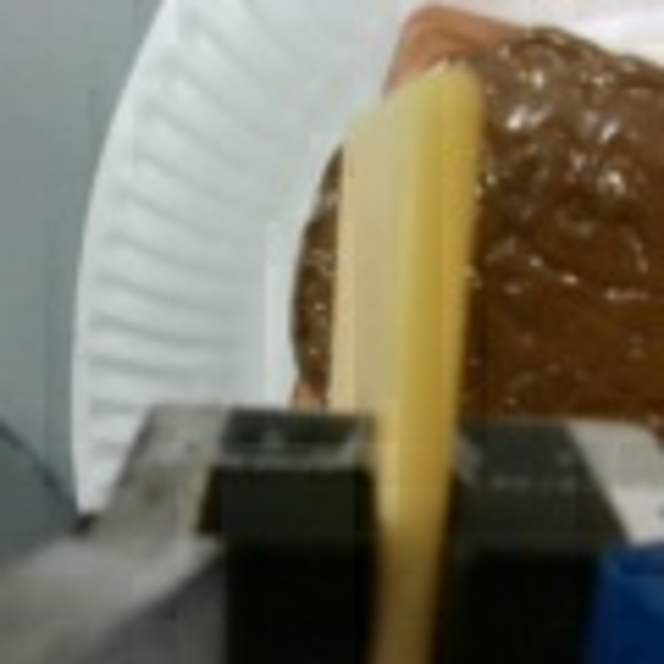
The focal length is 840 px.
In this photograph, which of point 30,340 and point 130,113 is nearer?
point 130,113

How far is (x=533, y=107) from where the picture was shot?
110mm

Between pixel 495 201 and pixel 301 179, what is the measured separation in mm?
52

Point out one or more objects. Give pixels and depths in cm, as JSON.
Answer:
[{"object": "patty", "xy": [556, 235], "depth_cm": 11.0}]

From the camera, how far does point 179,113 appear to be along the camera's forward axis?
155mm

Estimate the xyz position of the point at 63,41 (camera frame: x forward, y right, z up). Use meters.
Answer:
(0.200, -0.069, 0.074)

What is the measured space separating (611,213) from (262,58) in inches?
2.79

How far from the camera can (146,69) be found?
15.6 cm

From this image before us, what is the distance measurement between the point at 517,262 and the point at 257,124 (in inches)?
2.47

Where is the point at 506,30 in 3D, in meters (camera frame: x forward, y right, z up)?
(0.118, 0.021, 0.046)

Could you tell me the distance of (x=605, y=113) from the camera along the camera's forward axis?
10.5 cm

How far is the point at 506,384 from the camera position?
0.115 metres

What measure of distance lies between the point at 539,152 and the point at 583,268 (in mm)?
16

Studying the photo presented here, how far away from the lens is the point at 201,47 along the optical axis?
149mm

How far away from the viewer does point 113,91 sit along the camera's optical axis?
7.52 inches

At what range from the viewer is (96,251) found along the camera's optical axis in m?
0.171

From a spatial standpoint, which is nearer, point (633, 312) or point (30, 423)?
point (633, 312)

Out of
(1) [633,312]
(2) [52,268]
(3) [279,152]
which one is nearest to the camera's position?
(1) [633,312]
